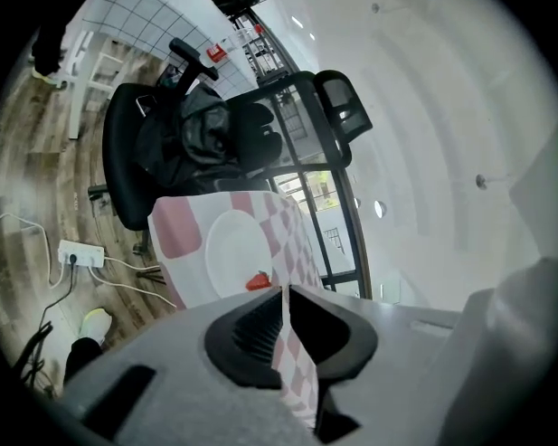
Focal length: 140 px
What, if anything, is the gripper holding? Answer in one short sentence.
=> The gripper isn't holding anything.
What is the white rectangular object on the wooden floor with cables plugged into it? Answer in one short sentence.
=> It is a power strip.
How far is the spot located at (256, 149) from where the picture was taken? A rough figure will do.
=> 583 millimeters
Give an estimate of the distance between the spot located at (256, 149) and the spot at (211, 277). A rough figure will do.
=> 587 millimeters
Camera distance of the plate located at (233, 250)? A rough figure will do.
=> 215 millimeters
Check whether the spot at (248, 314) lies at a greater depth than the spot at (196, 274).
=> No
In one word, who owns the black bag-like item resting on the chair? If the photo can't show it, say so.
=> Unknown
